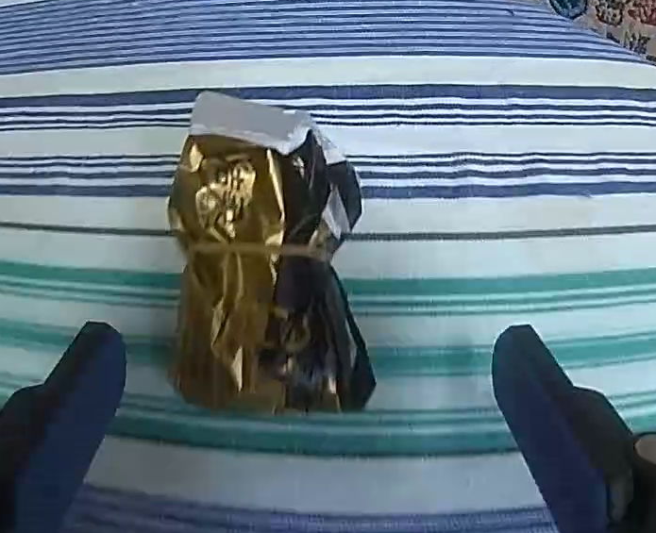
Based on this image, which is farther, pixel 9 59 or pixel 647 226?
pixel 9 59

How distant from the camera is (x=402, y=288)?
0.15 metres

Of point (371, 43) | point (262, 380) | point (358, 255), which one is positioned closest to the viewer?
point (262, 380)

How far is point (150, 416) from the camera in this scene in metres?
0.14

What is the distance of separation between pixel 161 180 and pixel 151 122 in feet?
0.08

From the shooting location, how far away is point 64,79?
0.20m

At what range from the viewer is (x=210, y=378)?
131mm

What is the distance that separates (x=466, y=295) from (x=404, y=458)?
4.6 centimetres

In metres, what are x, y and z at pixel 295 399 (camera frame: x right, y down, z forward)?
(-0.007, 0.030, 0.129)

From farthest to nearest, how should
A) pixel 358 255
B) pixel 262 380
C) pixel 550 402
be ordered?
1. pixel 358 255
2. pixel 262 380
3. pixel 550 402

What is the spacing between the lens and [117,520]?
12.9 centimetres

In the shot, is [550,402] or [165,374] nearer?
[550,402]

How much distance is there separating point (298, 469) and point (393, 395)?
0.03 metres

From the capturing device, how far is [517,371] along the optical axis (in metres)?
0.10

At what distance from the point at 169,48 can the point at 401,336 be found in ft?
0.45

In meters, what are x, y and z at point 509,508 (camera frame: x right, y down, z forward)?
(0.043, 0.059, 0.126)

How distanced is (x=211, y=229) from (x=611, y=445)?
0.318 feet

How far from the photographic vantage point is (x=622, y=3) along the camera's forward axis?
12.94 inches

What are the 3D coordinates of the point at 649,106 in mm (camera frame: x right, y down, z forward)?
(115, -52, 176)

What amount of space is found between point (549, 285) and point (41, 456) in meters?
0.13

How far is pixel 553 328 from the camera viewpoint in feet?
0.47

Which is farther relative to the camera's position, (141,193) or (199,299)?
(141,193)

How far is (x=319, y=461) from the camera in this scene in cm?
13.4
